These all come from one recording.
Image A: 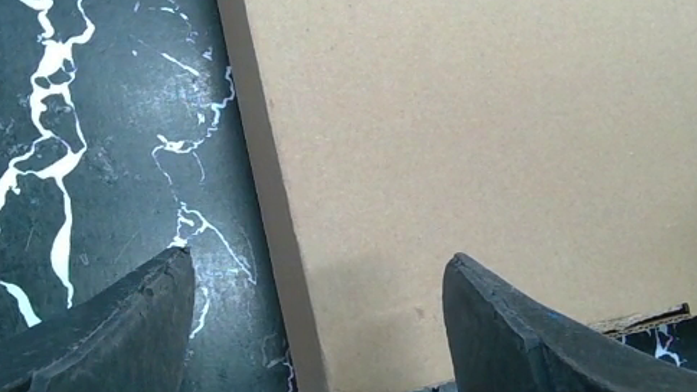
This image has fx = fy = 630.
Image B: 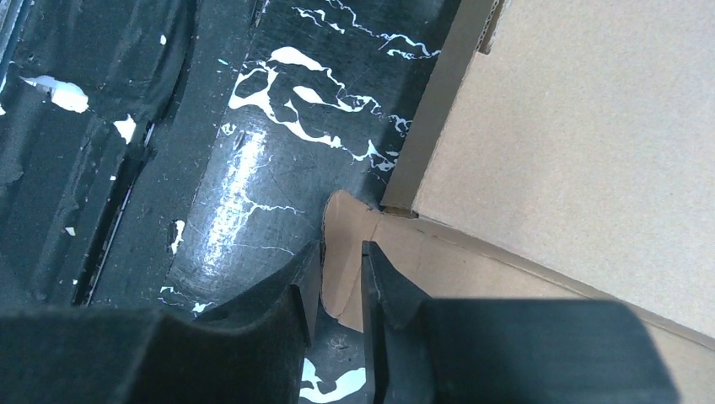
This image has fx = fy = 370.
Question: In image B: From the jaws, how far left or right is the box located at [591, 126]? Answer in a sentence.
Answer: Taken left-right from the claw, the box located at [591, 126] is located 0.093 meters right.

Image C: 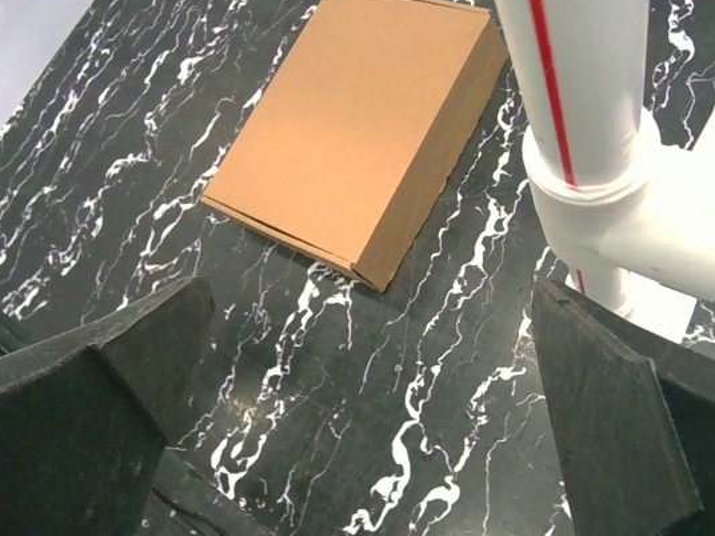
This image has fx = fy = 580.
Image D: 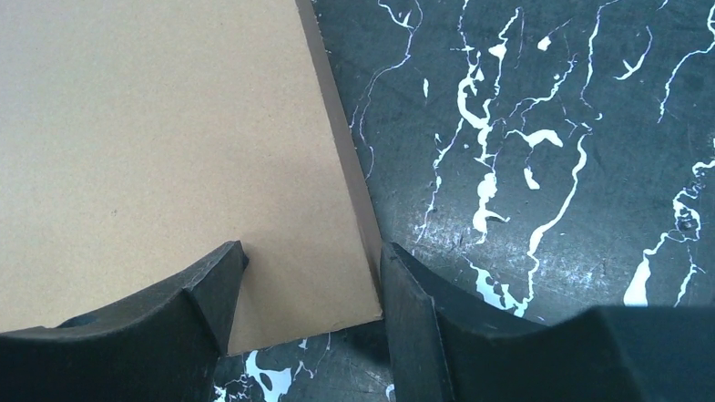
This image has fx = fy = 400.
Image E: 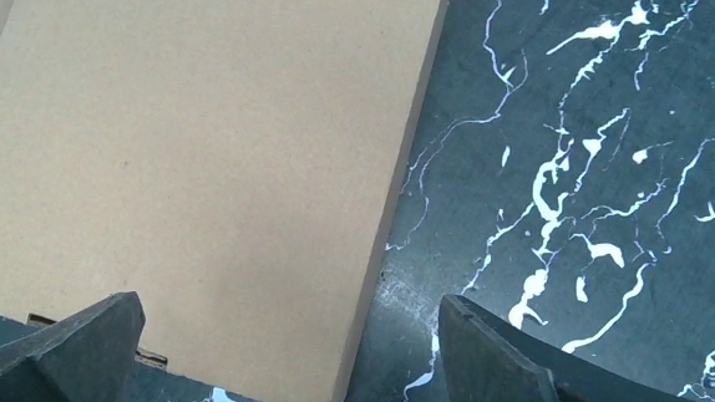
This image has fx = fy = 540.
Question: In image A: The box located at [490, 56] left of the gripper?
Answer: no

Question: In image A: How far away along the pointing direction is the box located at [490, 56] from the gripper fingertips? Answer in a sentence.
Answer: Along the gripper's pointing direction, the box located at [490, 56] lies ahead of the fingertips by 0.089 meters.

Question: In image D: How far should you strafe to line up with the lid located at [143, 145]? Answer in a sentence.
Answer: I need to move sideways to line up with the lid located at [143, 145], and the move is 0.077 meters left.

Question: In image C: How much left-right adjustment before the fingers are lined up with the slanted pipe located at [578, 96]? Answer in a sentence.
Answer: The lateral move that lines the hand up with the slanted pipe located at [578, 96] is 0.041 meters right.

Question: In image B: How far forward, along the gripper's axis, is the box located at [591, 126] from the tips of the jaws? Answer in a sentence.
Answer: Depth-wise, along the approach, the box located at [591, 126] lies in front of the fingers by 0.022 meters.

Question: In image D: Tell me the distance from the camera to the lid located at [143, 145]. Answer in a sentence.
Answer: From the lens, the lid located at [143, 145] is about 0.181 meters away.

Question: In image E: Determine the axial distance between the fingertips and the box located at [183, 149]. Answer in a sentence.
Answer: Along the tool axis, the box located at [183, 149] sits beyond the tool tip by 0.080 meters.

